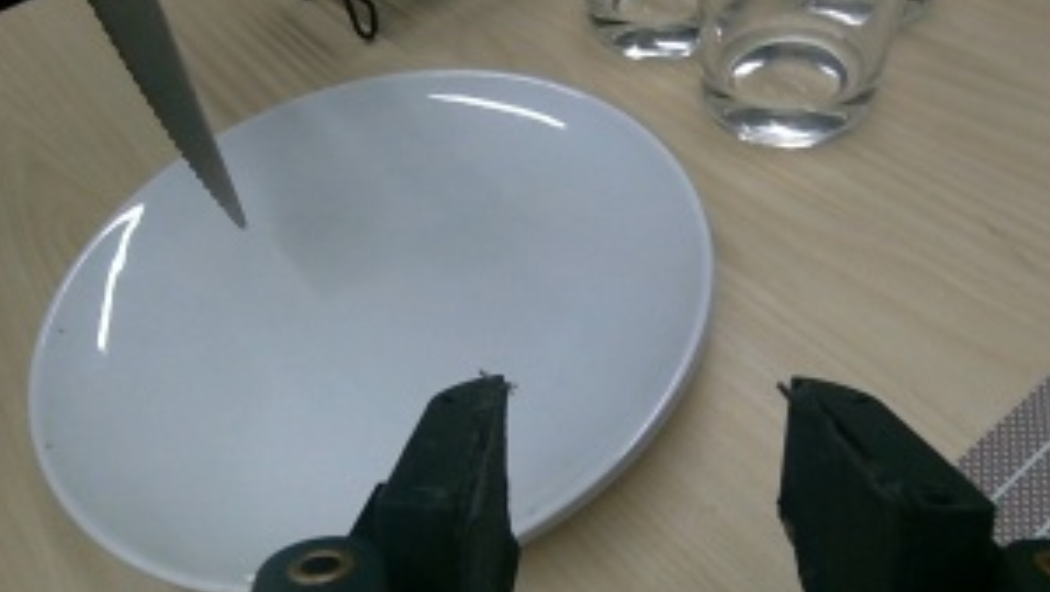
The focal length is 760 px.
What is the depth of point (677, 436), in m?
0.211
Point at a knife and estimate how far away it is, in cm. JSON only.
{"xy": [131, 8], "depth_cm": 16.4}
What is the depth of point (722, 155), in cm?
27.6
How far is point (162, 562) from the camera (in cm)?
17.9
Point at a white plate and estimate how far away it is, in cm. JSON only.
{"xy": [474, 236], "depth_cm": 25.9}
